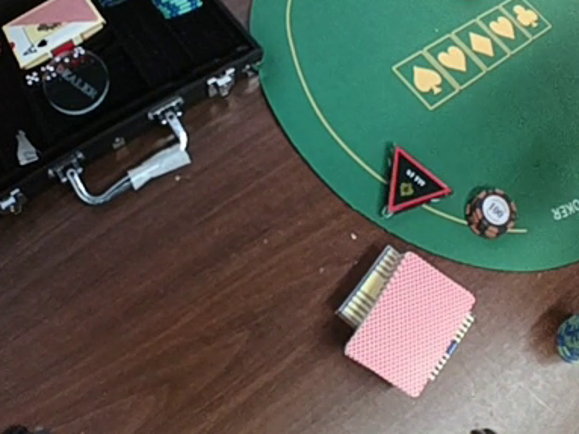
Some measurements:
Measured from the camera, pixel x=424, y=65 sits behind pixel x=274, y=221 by 0.066 m.
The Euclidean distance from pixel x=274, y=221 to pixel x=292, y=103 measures 0.111 m.
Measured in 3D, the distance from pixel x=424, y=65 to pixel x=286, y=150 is 0.170 m.
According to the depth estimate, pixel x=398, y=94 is 0.460 m from the camera.
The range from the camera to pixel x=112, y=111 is 0.418 m.
